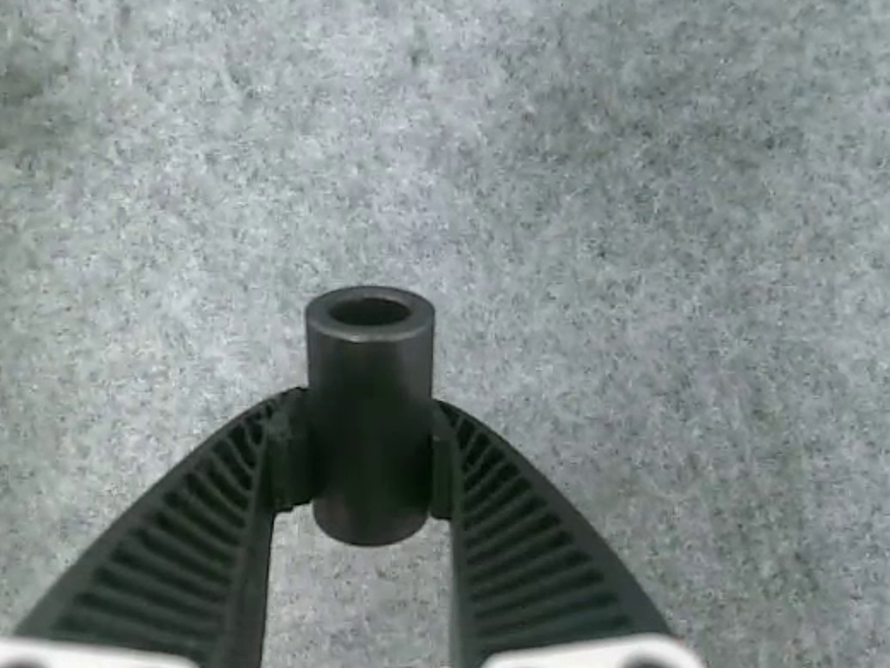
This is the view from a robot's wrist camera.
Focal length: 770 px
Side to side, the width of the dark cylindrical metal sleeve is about 0.8 inches.
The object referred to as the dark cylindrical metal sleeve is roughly 1.7 inches long.
